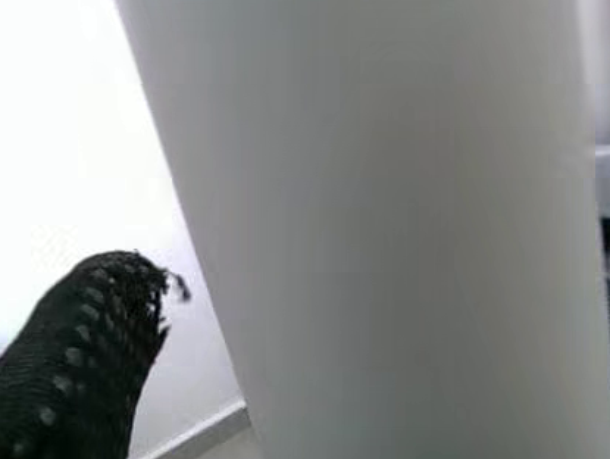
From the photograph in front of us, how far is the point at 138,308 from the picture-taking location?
0.08 m

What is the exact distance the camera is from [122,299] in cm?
8.0

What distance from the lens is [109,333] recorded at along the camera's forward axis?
0.07 m

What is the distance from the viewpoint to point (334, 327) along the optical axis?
53 mm

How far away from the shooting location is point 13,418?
0.06m

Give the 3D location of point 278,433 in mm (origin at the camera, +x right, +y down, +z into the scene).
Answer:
(-3, 21, 61)

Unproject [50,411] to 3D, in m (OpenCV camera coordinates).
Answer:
(-0.027, 0.019, 0.061)

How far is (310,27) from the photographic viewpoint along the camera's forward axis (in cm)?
4.3

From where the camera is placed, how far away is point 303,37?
0.04m

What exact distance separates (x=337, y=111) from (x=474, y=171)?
0.038 feet

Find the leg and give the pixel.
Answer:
(384, 234)

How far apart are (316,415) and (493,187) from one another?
2.6 centimetres

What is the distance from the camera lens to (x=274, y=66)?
0.04 m

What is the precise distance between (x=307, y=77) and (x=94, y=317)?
4.6 centimetres
